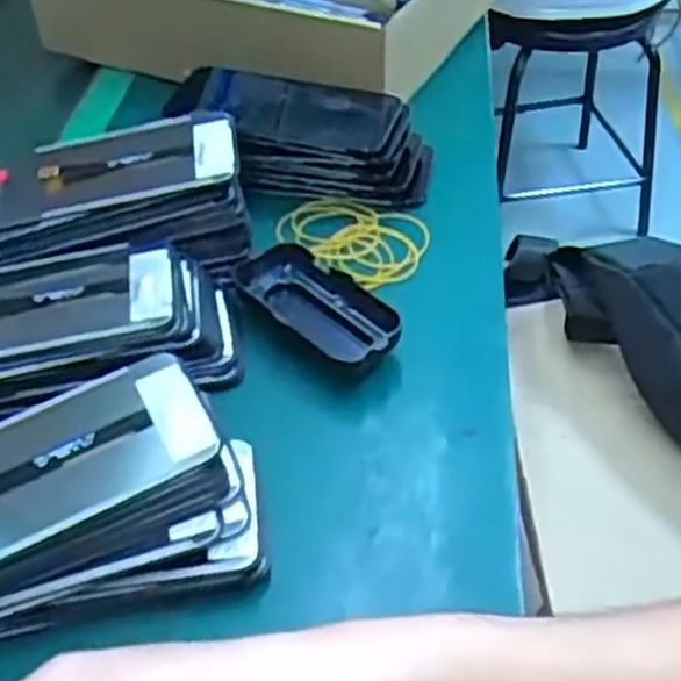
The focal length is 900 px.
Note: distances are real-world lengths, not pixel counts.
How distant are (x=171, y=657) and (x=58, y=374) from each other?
0.24 meters

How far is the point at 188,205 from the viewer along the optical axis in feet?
1.71

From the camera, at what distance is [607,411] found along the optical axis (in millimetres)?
552

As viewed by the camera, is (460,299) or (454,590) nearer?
(454,590)

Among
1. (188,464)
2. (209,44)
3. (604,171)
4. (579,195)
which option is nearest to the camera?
(188,464)

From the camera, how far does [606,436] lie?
0.54 m

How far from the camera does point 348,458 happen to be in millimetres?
472

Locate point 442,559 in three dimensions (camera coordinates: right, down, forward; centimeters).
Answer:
(4.8, 10.3, 42.9)

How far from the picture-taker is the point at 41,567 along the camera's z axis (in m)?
0.39

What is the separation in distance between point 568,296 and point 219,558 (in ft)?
0.97

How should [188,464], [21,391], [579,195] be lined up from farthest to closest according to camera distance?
[579,195] > [21,391] > [188,464]

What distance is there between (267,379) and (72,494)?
146 mm

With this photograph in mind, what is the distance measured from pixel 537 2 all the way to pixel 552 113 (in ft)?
2.04

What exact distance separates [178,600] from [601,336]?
320 millimetres

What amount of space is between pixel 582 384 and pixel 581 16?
1.10 meters

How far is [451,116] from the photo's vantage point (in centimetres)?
69.9

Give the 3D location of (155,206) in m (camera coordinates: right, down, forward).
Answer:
(-0.107, -0.078, 0.515)

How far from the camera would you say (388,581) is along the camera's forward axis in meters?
0.42

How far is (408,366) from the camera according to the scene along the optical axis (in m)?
0.52

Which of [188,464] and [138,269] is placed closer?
[188,464]

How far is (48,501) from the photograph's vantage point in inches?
15.47

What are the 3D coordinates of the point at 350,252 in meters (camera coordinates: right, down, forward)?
(0.006, -0.058, 0.587)

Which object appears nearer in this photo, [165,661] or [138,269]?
[165,661]
